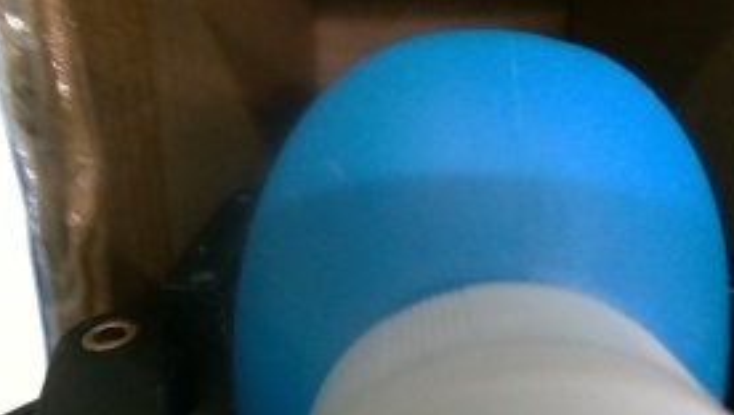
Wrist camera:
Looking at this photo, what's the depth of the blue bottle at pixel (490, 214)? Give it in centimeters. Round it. 7 cm.
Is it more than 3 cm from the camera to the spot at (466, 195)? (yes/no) Yes.
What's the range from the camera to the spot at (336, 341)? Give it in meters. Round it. 0.07 m.
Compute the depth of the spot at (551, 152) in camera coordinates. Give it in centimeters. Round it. 7 cm.
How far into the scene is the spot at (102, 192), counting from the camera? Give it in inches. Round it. 3 in.
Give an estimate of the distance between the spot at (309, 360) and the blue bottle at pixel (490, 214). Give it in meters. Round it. 0.03 m.
